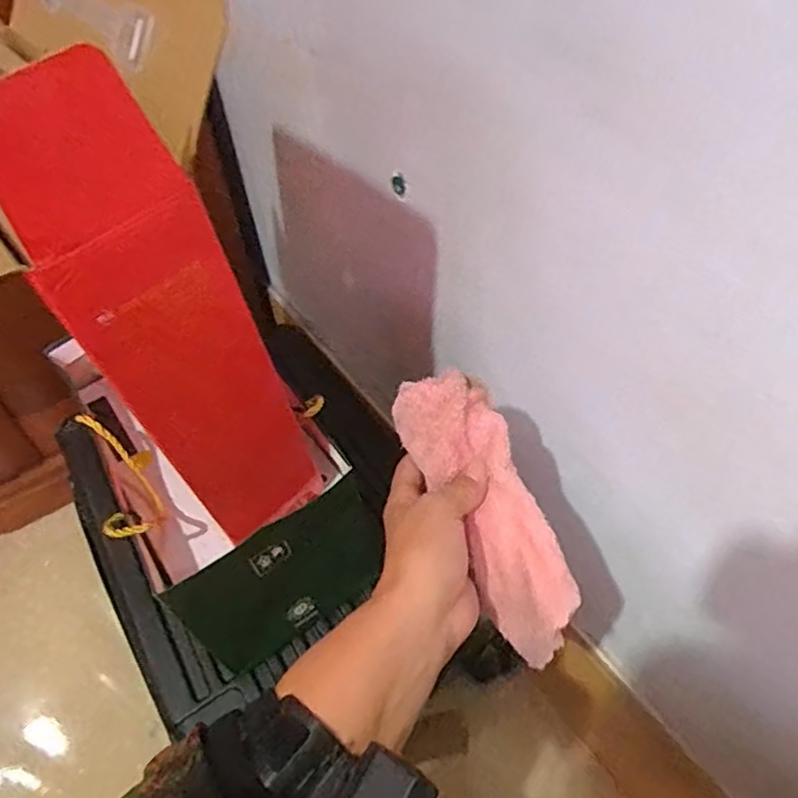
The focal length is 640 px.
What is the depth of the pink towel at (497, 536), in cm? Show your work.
Opposite edges: (407, 381), (545, 667)
Physical size ≈ 19.2 cm
Size in pixels = √((545 − 407)² + (667 − 381)²) = 318 px
Distance from the camera = focal length × physical size ÷ size in pixels = 640 × 19.2 ÷ 318 = 38.6 cm
